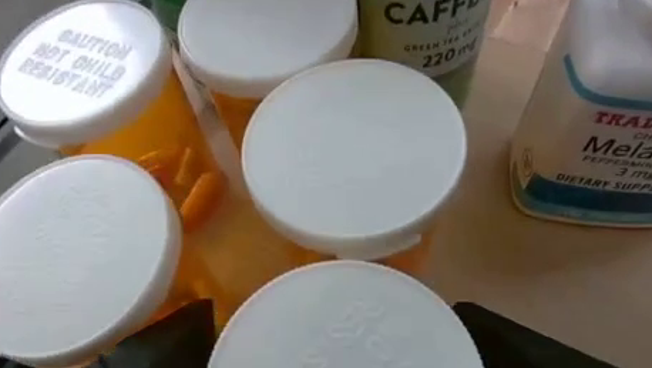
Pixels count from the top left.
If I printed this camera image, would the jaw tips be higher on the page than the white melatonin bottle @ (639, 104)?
no
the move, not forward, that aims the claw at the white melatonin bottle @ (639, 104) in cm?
right by 6.4, up by 5.0
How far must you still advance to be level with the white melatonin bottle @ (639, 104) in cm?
0.7
